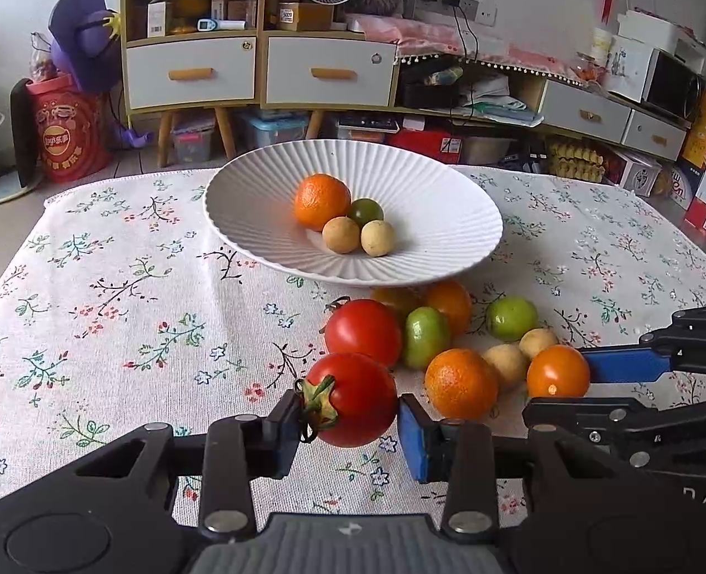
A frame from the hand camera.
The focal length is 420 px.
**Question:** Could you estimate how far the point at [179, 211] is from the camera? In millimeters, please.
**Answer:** around 314mm

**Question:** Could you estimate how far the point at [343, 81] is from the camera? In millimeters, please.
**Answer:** around 1040mm

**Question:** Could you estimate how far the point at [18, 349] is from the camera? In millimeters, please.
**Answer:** around 188mm

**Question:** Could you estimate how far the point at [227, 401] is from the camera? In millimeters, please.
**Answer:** around 188mm

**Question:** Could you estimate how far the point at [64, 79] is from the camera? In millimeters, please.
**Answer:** around 837mm

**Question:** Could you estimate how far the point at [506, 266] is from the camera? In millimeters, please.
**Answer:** around 295mm

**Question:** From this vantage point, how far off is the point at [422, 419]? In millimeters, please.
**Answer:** around 116mm

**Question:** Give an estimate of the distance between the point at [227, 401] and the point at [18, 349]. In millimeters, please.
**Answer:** around 143mm

